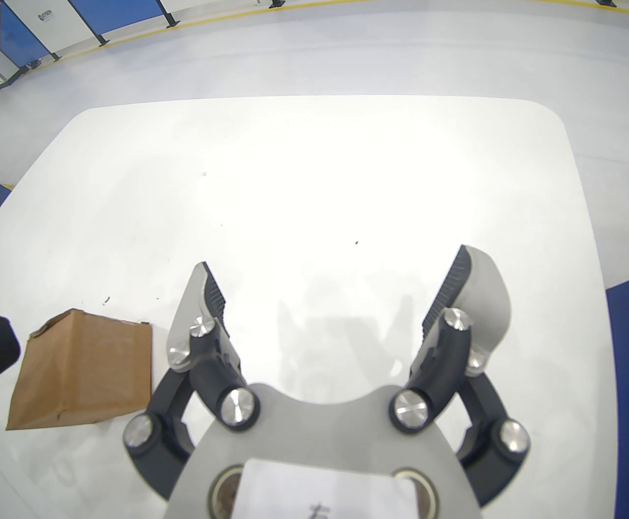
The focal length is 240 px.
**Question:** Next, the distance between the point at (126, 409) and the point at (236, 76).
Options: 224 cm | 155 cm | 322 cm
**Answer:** 224 cm

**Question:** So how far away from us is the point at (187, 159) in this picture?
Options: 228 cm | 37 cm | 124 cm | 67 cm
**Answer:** 37 cm

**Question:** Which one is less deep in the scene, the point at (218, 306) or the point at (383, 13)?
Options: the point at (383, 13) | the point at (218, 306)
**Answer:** the point at (218, 306)

